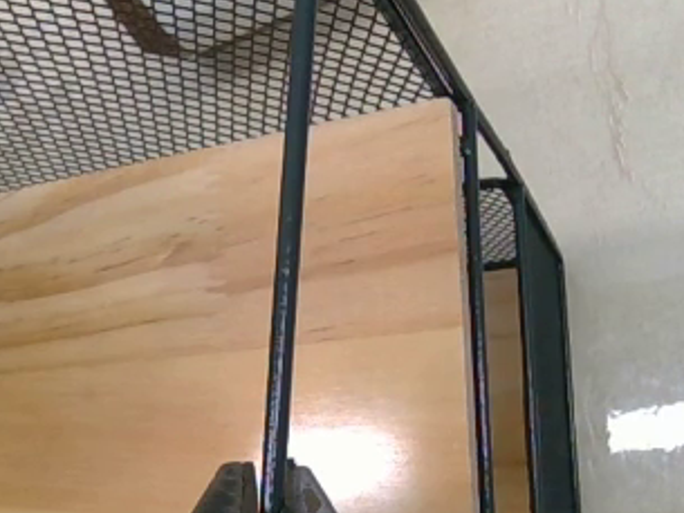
Input: Length of the straight line joining the shelf at (x=149, y=386) and the point at (x=135, y=402), in centimetres? Answer in a sentence.
Output: The real-world distance between the shelf at (x=149, y=386) and the point at (x=135, y=402) is approximately 0.6 cm.
Input: If I drew a straight line from the point at (x=572, y=422) to the point at (x=422, y=272), how long would it be, in centimetres? Answer in a sentence.
Output: The estimated distance from the point at (x=422, y=272) to the point at (x=572, y=422) is 16.9 cm.
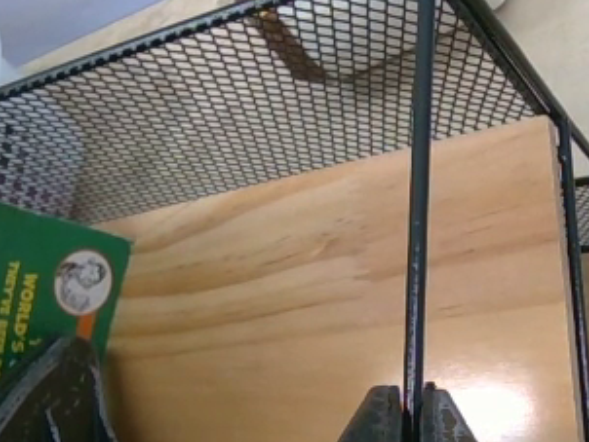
Input: Length of the straight line joining the shelf at (x=287, y=300) and the point at (x=322, y=392), in centimetres? Answer in a sentence.
Output: The real-world distance between the shelf at (x=287, y=300) and the point at (x=322, y=392) is approximately 3.3 cm.
Input: If I drew a straight line from the point at (x=248, y=45) to the point at (x=494, y=217), how long would it be, in centimetres? Answer in a sentence.
Output: The estimated distance from the point at (x=494, y=217) to the point at (x=248, y=45) is 8.1 cm.
